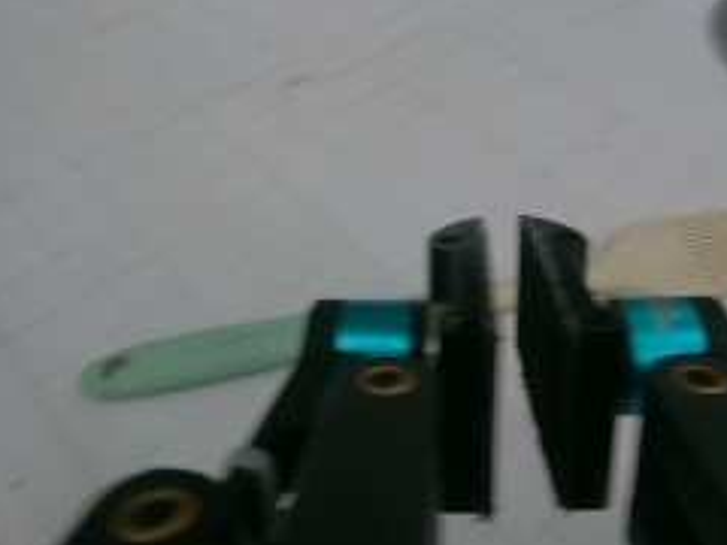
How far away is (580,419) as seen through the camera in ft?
0.244

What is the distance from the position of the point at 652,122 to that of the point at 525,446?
0.493 ft

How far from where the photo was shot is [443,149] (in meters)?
0.241

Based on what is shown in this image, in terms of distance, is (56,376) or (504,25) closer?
(56,376)

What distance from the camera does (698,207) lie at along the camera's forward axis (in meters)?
0.216

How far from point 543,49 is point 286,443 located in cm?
25.7

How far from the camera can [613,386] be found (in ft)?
0.240

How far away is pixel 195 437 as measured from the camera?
0.174 metres

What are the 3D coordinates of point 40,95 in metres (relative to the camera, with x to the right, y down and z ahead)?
(-0.127, -0.071, 0.273)

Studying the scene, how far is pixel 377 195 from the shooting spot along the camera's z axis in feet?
0.745

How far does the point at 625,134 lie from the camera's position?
24.3 centimetres

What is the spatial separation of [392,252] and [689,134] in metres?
0.130

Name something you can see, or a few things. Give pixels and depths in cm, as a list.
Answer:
- brush [192,352]: 18.9 cm

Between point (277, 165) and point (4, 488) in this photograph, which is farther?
point (277, 165)

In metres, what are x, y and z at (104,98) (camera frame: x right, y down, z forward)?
(-0.102, -0.070, 0.271)

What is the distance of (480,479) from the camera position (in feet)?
0.257

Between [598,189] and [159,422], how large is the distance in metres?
0.158

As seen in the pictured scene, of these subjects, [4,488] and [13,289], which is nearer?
[4,488]
